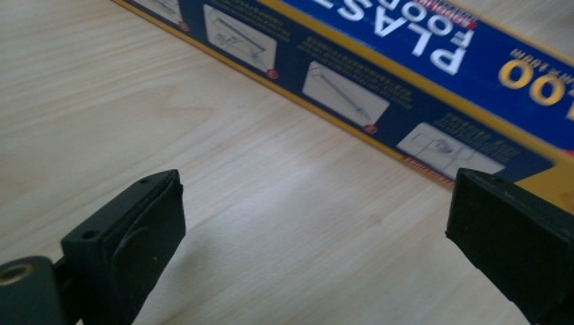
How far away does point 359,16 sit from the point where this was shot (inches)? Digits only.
4.3
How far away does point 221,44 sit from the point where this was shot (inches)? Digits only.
5.8
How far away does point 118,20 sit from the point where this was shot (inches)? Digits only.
6.2
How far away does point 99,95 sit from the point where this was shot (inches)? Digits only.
5.4
